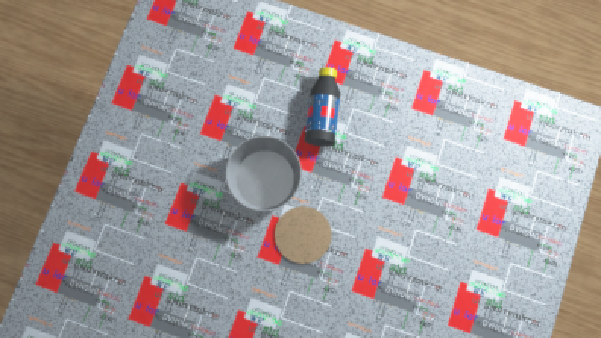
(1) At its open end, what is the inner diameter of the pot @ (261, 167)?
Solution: 11.5 cm
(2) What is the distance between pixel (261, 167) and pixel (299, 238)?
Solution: 13.4 cm
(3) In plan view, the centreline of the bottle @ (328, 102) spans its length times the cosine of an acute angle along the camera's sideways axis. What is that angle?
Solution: 83°
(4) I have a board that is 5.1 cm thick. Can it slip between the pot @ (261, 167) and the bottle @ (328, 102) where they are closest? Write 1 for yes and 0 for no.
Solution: 0
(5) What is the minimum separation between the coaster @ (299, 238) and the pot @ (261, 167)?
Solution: 1.5 cm
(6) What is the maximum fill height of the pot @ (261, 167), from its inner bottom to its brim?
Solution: 5.8 cm
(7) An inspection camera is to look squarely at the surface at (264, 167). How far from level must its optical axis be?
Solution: 90°
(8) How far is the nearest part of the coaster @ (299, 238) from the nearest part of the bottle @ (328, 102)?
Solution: 10.5 cm
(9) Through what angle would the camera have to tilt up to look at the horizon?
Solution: 80°
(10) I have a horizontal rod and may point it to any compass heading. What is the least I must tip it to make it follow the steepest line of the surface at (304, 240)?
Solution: 0°
